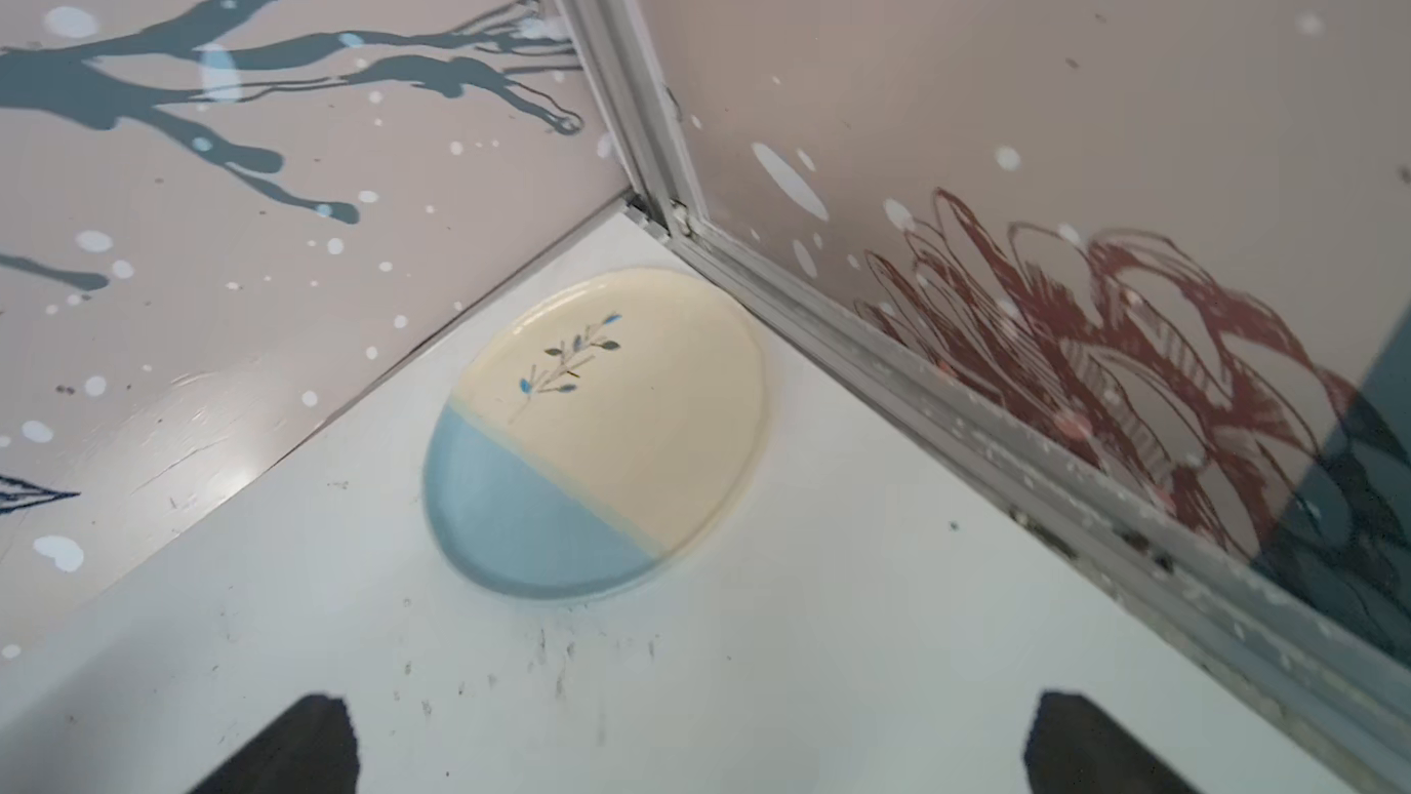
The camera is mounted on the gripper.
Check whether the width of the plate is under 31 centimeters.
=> yes
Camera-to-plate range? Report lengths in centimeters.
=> 39.1
